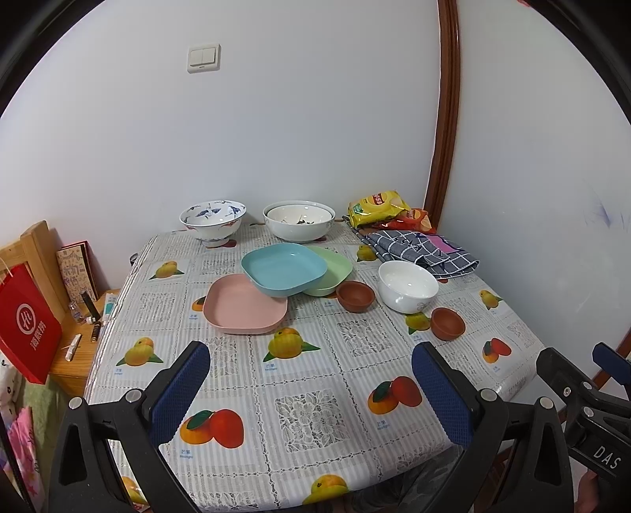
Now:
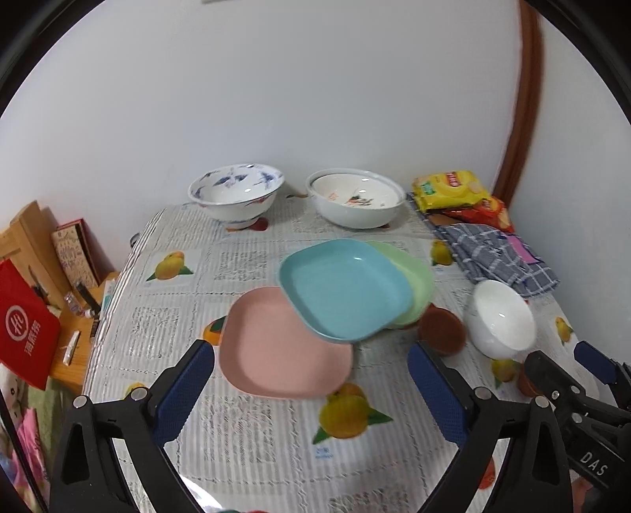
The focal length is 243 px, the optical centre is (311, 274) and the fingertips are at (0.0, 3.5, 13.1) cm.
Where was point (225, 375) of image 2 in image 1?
[206, 325]
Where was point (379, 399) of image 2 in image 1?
[310, 336]
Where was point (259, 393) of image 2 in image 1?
[228, 332]
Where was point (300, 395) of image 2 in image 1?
[255, 332]
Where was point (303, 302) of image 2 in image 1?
[257, 279]
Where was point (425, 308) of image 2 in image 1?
[343, 281]
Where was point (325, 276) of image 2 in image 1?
[271, 265]
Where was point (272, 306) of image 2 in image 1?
[238, 285]
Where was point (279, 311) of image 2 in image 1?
[242, 287]
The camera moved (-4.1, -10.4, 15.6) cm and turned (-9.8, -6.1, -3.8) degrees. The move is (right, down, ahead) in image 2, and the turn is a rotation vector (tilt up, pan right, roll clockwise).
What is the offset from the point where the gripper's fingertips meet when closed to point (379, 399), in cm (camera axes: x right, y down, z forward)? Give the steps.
Match in image 1: (310, 336)
Lens distortion: too large to triangulate
Depth ≈ 23.7 cm
Right of the camera ≈ 7.5 cm
Down from the camera ≈ 13.8 cm
Offset = (right, down, depth) - fingertips = (7.5, 13.8, 23.7) - (0.0, 3.5, 13.1) = (7.5, 10.3, 10.6) cm
If I closed now, would that point be between the fingertips? no
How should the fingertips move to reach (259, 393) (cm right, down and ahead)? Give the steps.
Match in image 1: (228, 332)
Lens distortion: too large to triangulate
Depth ≈ 22.2 cm
Right of the camera ≈ -5.3 cm
Down from the camera ≈ 12.0 cm
Offset = (right, down, depth) - fingertips = (-5.3, 12.0, 22.2) - (0.0, 3.5, 13.1) = (-5.3, 8.5, 9.1) cm
If I closed now, would that point be between the fingertips? no
